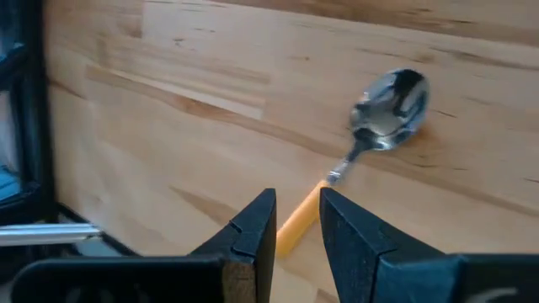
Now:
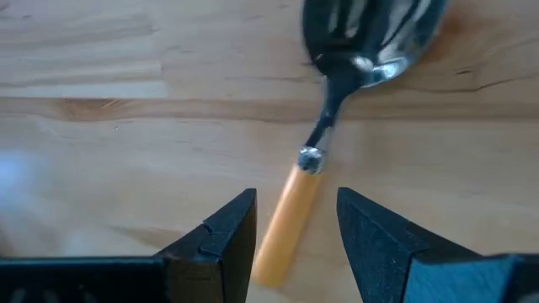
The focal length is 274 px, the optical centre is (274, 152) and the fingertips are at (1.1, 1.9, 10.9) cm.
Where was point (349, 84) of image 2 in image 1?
[366, 145]
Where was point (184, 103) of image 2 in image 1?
[268, 125]
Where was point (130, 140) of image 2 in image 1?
[221, 136]
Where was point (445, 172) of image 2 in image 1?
[404, 207]
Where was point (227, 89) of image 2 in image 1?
[297, 126]
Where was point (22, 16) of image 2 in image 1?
[190, 48]
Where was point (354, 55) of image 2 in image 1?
[373, 132]
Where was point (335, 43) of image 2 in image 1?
[365, 124]
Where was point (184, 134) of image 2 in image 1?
[259, 142]
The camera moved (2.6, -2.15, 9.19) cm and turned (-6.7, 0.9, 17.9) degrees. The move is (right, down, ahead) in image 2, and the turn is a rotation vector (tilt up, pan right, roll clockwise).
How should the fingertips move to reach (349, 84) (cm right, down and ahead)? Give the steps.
Same point in image 1: (366, 145)
Lens distortion: small
Without the rotation = (366, 145) rotated by (6.7, -0.9, -17.9) degrees = (351, 86)
Parallax in x = 351 - 349 = 2 px, too small to triangulate
Depth by eye ≈ 10.1 cm
Right of the camera = (x - centre x) · depth / focal length = (349 - 274) · 10.1 / 274 = 2.8 cm
Down from the camera = (y - centre y) · depth / focal length = (84 - 152) · 10.1 / 274 = -2.5 cm
Offset = (right, down, depth) - fingertips = (2.8, -2.5, 10.1) - (1.1, 1.9, 10.9) = (1.7, -4.4, -0.8) cm
If I closed now, would that point be between the fingertips? no
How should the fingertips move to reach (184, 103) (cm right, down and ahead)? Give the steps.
Same point in image 1: (268, 125)
Lens distortion: small
Without the rotation = (268, 125) rotated by (6.7, -0.9, -17.9) degrees = (250, 97)
Parallax in x = 250 - 184 = 66 px
Pixels from centre = 250 - 274 = -24 px
Depth = (focal length · move right - pixels from centre · move ahead) / parallax = (274 · 2.6 - (-24) · 9.19) / 66 = (712.4 - (-220.56)) / 66 = 932.96 / 66 = 14.1 cm
Right of the camera = (x - centre x) · depth / focal length = (184 - 274) · 14.1 / 274 = -4.6 cm
Down from the camera = (y - centre y) · depth / focal length = (103 - 152) · 14.1 / 274 = -2.5 cm
Offset = (right, down, depth) - fingertips = (-4.6, -2.5, 14.1) - (1.1, 1.9, 10.9) = (-5.7, -4.4, 3.2) cm
If I closed now, would that point be between the fingertips? no
